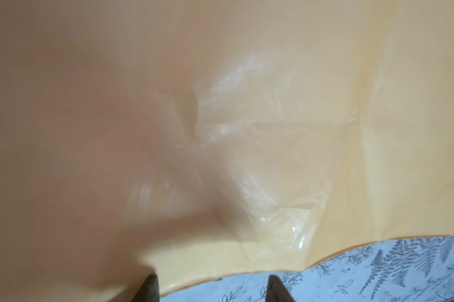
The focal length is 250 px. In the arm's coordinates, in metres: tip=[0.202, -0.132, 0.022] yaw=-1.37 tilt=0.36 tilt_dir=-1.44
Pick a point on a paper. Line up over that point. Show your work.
Paper: pixel (215, 65)
Going straight down, the gripper lands at: (197, 253)
Error right in the picture: about 0.007 m
Error up in the picture: about 0.074 m
Picture right, in the arm's axes = (cos(yaw), sin(yaw)) = (cos(-1.37), sin(-1.37)) = (0.199, -0.980)
Picture up, in the arm's axes = (-sin(yaw), cos(yaw)) = (0.980, 0.199)
Move = error right * picture right + error up * picture up = 0.007 * (0.199, -0.980) + 0.074 * (0.980, 0.199) = (0.074, 0.008) m
Goal = tip + move = (0.202, -0.132) + (0.074, 0.008) = (0.276, -0.124) m
Distance to move = sqrt(0.074^2 + 0.008^2) = 0.074 m
Lined up before moving (within 0.02 m)? 0.074 >= 0.02, so no
